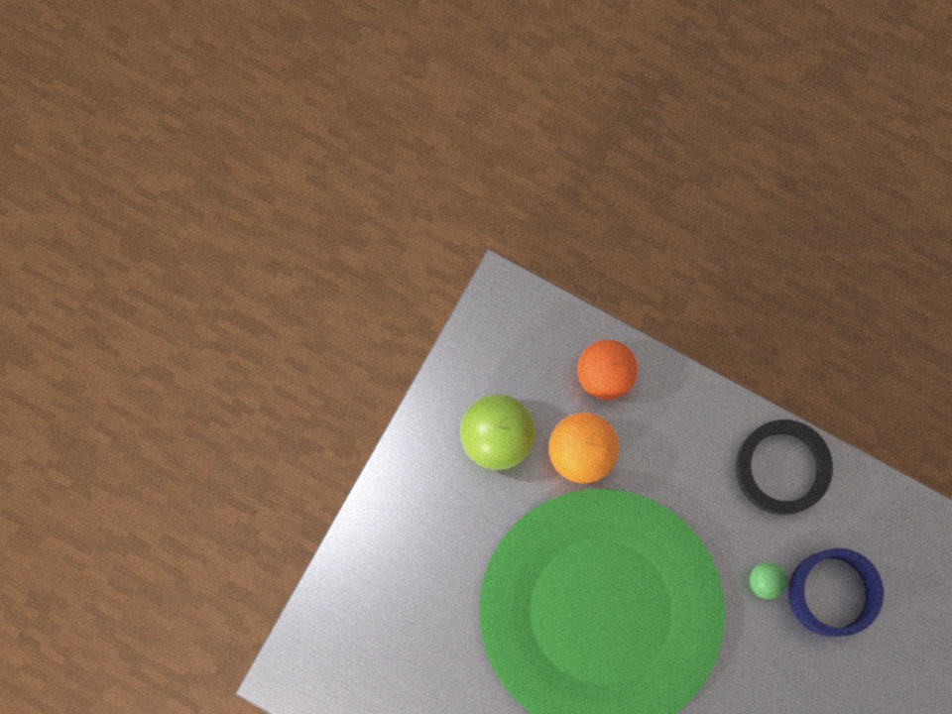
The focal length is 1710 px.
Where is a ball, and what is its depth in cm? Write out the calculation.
Location: (768, 580)
Opposite edges: (750, 580), (786, 580)
Apparent size = 786 - 750 = 36 px
Real size ≈ 3.9 cm
Depth = focal length × real size / apparent size = 1710 × 3.9 / 36 = 185.2 cm
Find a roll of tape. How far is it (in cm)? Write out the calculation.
Location: (818, 454)
Opposite edges: (736, 467), (832, 467)
Apparent size = 832 - 736 = 96 px
Real size ≈ 10.5 cm
Depth = focal length × real size / apparent size = 1710 × 10.5 / 96 = 187.0 cm
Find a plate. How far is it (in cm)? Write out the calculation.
Location: (601, 607)
Opposite edges: (479, 600), (723, 600)
Apparent size = 723 - 479 = 244 px
Real size ≈ 26.4 cm
Depth = focal length × real size / apparent size = 1710 × 26.4 / 244 = 185.0 cm
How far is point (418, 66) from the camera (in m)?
2.744
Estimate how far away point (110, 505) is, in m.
2.619
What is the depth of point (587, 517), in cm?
186.8
